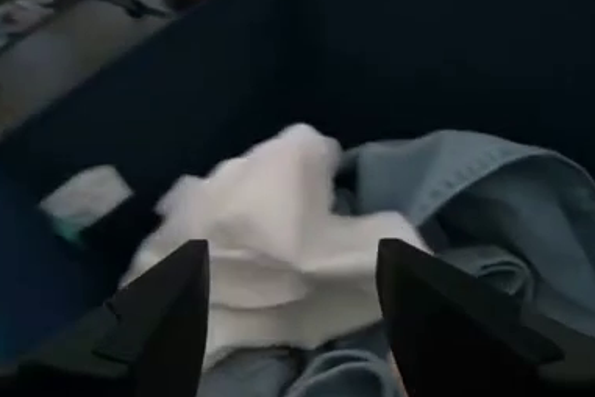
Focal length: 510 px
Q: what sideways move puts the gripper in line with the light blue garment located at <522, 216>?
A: 13.4 cm to the right, approximately.
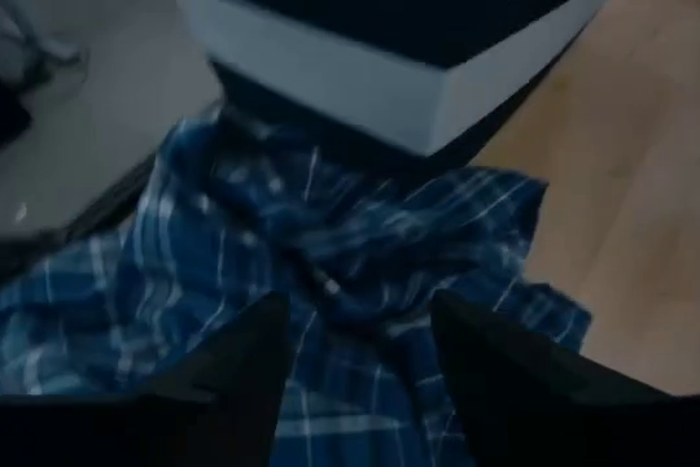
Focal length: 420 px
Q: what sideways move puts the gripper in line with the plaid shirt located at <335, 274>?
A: 0.6 cm to the left, approximately.
